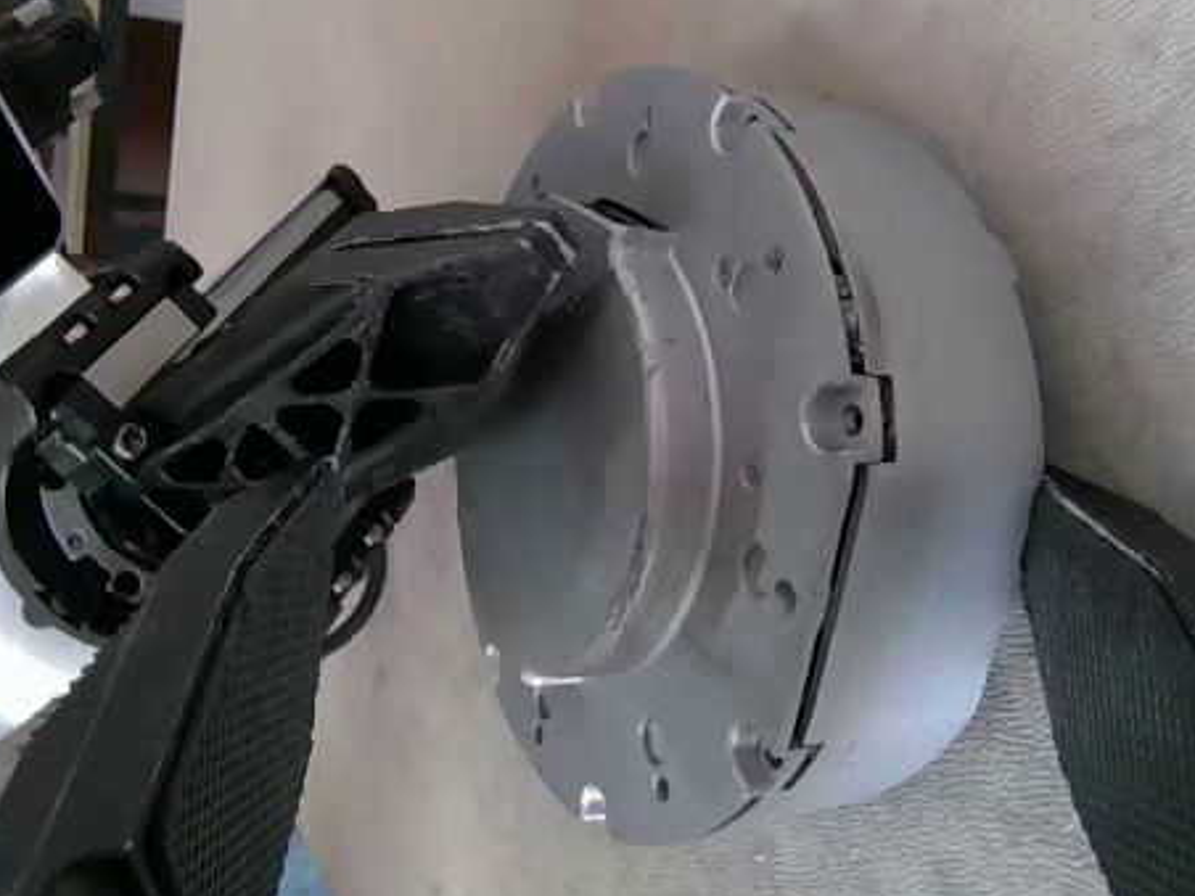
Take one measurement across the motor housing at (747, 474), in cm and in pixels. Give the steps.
Actual size ≈ 7.4 cm
Endpoints: (676, 841), (819, 104)
Size in the image = √((819 - 676)² + (841 - 104)²) = 751 px
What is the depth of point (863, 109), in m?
0.141
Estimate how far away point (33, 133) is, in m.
0.155
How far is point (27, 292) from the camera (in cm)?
15.3
